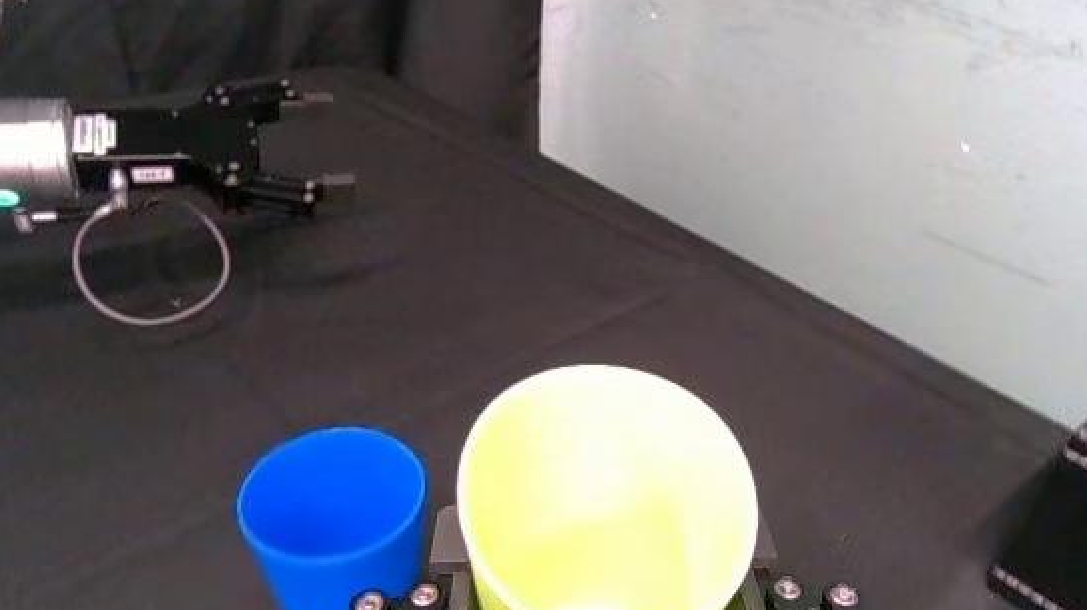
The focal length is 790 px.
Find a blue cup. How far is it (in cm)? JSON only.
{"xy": [330, 505], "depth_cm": 31.2}
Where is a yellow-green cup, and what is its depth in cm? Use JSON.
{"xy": [605, 485], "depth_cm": 18.7}
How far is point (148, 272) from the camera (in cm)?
53.5
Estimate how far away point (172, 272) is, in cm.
53.7
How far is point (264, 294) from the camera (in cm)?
52.1
